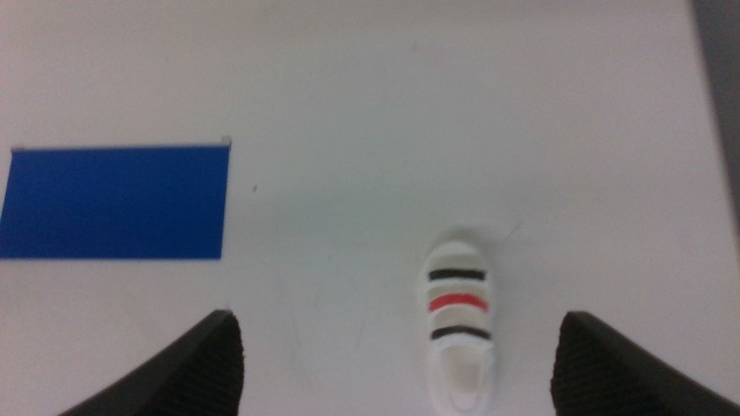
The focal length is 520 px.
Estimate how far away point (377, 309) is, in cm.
40.9
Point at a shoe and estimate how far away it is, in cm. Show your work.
Position in the image: (459, 320)
Edges: (428, 328), (491, 326)
Size in the image = √((491 − 428)² + (328 − 326)²) = 63 px
Physical size ≈ 4.5 cm
Distance from the camera = focal length × physical size / size in the image = 520 × 4.5 / 63 = 37.1 cm
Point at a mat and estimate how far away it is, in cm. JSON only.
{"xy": [113, 201], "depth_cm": 47.2}
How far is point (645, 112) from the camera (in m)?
0.42
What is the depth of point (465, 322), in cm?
37.0
